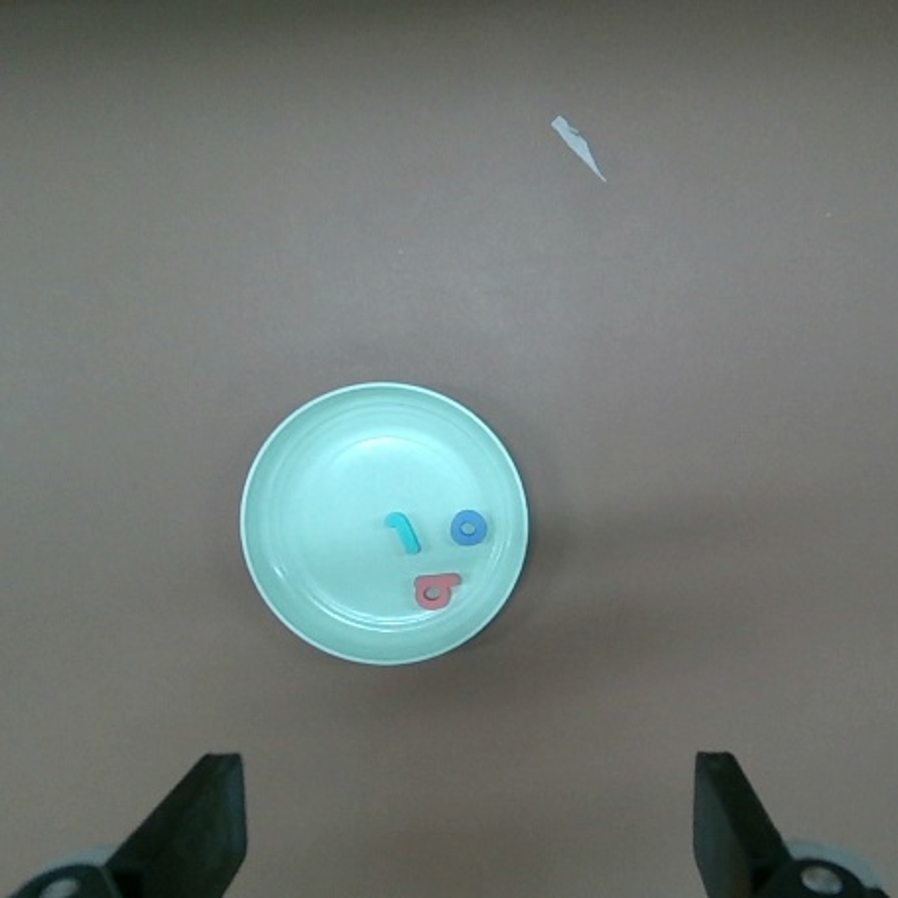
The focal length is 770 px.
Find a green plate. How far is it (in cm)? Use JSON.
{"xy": [384, 503], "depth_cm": 54.9}
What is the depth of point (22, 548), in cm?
55.0
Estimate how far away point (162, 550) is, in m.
0.55
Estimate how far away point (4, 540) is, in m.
0.55
